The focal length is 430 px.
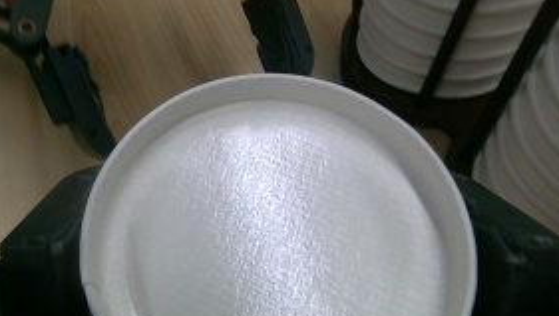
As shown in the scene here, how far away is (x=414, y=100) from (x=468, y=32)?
0.048 metres

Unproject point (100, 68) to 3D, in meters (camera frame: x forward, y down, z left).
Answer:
(0.279, -0.060, 0.120)

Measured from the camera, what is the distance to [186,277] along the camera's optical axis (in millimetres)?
74

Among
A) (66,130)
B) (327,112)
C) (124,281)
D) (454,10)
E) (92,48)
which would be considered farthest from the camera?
(92,48)

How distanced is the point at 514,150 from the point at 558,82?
35 millimetres

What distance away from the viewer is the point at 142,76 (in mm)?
273

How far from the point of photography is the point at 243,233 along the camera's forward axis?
3.09 inches

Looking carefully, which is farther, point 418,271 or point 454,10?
point 454,10

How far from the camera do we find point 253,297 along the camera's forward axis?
7.3 centimetres

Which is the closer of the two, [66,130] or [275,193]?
[275,193]

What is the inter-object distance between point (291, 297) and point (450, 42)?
6.27 inches

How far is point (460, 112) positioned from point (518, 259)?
171mm

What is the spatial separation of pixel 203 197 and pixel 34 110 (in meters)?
0.234

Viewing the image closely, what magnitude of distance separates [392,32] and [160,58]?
0.147 metres

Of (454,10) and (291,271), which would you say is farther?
(454,10)

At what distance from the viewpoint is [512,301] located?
77mm

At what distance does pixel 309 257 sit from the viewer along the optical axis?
7.8 centimetres

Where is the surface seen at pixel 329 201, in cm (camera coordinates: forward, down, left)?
(8.3, 0.8, -0.9)

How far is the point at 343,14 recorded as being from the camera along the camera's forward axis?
0.957 feet

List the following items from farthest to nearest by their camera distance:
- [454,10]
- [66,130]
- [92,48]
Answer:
[92,48] > [66,130] > [454,10]

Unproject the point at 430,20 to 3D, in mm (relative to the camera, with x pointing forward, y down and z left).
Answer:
(198, -59, -65)

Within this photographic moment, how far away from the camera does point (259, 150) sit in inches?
3.42

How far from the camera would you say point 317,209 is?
8.2 centimetres
